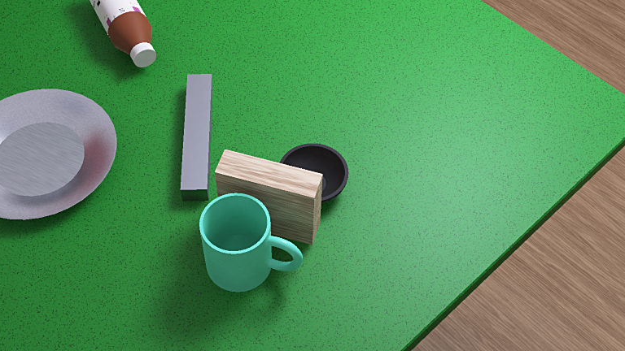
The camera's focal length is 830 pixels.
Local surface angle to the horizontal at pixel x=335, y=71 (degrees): 0
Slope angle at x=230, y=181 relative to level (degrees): 90
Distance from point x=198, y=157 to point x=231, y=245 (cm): 11.6
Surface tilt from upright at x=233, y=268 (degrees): 0
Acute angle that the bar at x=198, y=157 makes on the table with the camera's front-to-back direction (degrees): 4
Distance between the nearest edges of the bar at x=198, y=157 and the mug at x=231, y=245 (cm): 5.3
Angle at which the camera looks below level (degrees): 56
